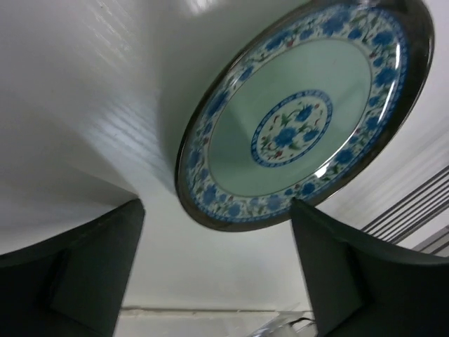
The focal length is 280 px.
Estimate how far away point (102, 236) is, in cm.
10.0
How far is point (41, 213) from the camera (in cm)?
12.3
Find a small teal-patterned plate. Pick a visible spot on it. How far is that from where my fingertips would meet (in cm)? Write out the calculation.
Where the fingertips would meet: at (214, 203), depth ≈ 14.9 cm
Small teal-patterned plate: at (287, 126), depth ≈ 15.1 cm
Ahead = object depth - fingertip depth = 15.1 - 14.9 = 0.2 cm
Right of the fingertips ≈ 4.0 cm
Down from the fingertips ≈ -4.2 cm
Total distance = √(ahead² + right² + down²) = √(0.2² + 4.0² + (-4.2)²) = 5.8 cm
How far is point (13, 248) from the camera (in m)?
0.130
